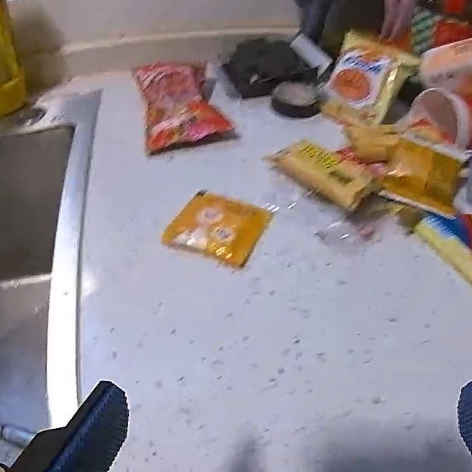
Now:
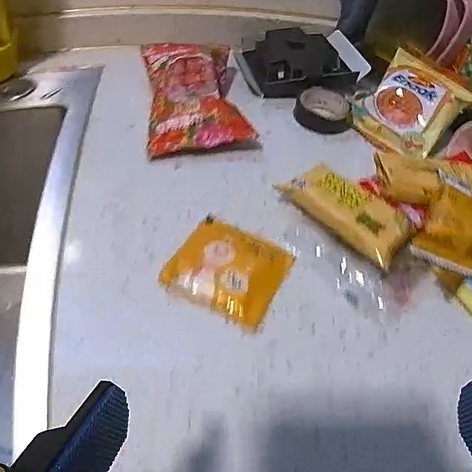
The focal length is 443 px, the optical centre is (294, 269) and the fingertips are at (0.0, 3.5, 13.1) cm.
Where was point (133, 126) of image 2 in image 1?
[132, 132]
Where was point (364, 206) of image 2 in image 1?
[336, 166]
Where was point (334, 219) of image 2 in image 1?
[310, 178]
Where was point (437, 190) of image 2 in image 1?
[394, 145]
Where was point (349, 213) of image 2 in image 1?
[323, 172]
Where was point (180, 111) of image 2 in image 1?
[170, 114]
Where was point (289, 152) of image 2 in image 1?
[264, 138]
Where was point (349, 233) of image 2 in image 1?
[322, 187]
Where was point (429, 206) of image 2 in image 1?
[390, 160]
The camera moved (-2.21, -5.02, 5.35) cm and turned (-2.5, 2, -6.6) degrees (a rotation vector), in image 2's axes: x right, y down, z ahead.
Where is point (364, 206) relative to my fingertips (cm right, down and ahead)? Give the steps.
Same point in image 1: (336, 166)
Lens distortion: small
Corrected for the turn = (336, 166) rotated by (2.5, -2, 6.6) degrees = (334, 150)
Disparity in y = 150 - 206 = -56 px
Pixels from centre = 150 - 269 = -119 px
Depth = (focal length * move down - pixels from centre * move ahead) / disparity = (443 * (-5.02) - (-119) * 5.35) / (-56) = (-2223.86 - (-636.65)) / (-56) = -1587.21 / (-56) = 28.3 cm
Right of the camera = (x - centre x) * depth / focal length = (364 - 294) * 28.3 / 443 = 4.5 cm
Down from the camera = (y - centre y) * depth / focal length = (206 - 269) * 28.3 / 443 = -4.0 cm
From the fingertips = (right, down, depth) - fingertips = (4.5, -4.0, 28.3) - (0.0, 3.5, 13.1) = (4.5, -7.5, 15.2) cm
If I closed now, would that point be between the fingertips? no
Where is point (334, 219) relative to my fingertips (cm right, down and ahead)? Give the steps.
Same point in image 1: (310, 178)
Lens distortion: small
Corrected for the turn = (310, 178) rotated by (2.5, -2, 6.6) degrees = (306, 159)
Disparity in y = 159 - 219 = -60 px
Pixels from centre = 159 - 269 = -110 px
Depth = (focal length * move down - pixels from centre * move ahead) / disparity = (443 * (-5.02) - (-110) * 5.35) / (-60) = (-2223.86 - (-588.5)) / (-60) = -1635.36 / (-60) = 27.3 cm
Right of the camera = (x - centre x) * depth / focal length = (334 - 294) * 27.3 / 443 = 2.5 cm
Down from the camera = (y - centre y) * depth / focal length = (219 - 269) * 27.3 / 443 = -3.1 cm
From the fingertips = (right, down, depth) - fingertips = (2.5, -3.1, 27.3) - (0.0, 3.5, 13.1) = (2.5, -6.6, 14.2) cm
If I closed now, would that point be between the fingertips? no
